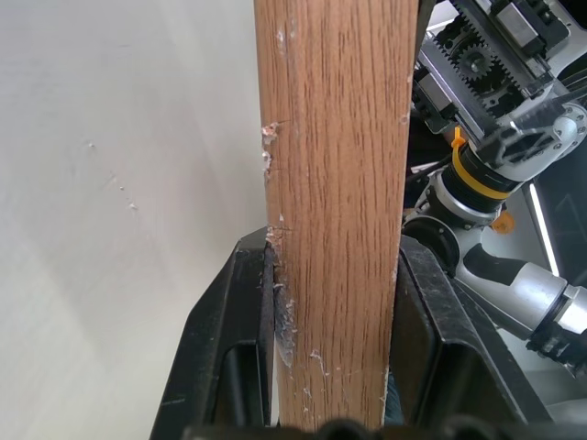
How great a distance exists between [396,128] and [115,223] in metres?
0.11

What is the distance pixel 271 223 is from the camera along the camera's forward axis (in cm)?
7.7

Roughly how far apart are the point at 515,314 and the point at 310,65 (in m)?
0.30

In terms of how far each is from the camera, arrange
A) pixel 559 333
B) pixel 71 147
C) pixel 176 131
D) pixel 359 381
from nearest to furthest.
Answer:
1. pixel 359 381
2. pixel 71 147
3. pixel 176 131
4. pixel 559 333

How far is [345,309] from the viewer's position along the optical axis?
0.08m

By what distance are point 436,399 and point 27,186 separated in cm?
12.0

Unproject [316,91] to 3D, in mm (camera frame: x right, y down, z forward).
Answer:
(4, -24, 67)

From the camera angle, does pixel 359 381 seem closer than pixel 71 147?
Yes

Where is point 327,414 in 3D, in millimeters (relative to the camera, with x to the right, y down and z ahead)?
(8, 48, 88)

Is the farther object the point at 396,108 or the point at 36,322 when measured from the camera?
the point at 36,322

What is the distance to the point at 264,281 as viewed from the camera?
2.86 inches

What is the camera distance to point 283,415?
9.3cm

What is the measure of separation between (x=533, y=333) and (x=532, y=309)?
0.82 inches

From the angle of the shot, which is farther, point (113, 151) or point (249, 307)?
point (113, 151)

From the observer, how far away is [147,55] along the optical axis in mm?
164

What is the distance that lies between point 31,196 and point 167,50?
10.8 centimetres

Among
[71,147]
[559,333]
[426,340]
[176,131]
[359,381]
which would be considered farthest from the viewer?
[559,333]

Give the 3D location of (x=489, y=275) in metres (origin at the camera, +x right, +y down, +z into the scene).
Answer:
(0.164, 0.046, 0.302)

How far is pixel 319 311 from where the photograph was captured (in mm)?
79

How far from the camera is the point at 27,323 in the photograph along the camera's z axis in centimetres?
10.0

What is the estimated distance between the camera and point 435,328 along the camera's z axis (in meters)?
0.06

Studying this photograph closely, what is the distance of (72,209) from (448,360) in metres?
0.12

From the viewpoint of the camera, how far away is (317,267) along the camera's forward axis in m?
0.08
